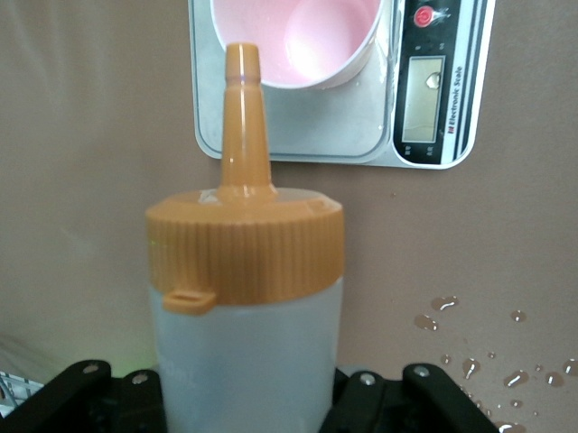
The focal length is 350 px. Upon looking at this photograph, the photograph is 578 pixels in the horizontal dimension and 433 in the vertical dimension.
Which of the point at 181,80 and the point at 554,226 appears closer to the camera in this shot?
the point at 554,226

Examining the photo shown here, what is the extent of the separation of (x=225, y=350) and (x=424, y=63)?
8.74 inches

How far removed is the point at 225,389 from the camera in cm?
7.6

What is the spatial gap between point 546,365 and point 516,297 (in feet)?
0.200

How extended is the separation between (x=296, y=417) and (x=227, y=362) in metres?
0.027

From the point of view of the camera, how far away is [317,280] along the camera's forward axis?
0.286ft

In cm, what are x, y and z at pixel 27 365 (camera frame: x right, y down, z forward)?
(-36.7, 20.6, 48.2)

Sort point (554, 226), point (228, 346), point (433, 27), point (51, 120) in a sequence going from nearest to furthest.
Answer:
point (228, 346) < point (433, 27) < point (554, 226) < point (51, 120)

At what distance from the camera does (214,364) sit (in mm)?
75

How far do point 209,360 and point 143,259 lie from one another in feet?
1.067

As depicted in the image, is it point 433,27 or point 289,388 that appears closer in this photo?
point 289,388

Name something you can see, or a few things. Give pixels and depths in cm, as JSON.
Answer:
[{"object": "sauce", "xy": [243, 270], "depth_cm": 7.1}, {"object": "small silver kitchen scale", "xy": [434, 98], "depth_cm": 22.8}, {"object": "pink cup", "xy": [297, 41], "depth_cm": 24.1}]

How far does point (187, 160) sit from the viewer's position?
32.2 centimetres

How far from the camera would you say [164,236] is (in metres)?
0.072

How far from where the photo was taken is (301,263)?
0.267 feet

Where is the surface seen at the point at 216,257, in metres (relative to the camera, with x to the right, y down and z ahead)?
(-0.015, 0.008, 0.070)

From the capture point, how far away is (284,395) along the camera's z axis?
0.079 metres

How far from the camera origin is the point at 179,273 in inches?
2.77
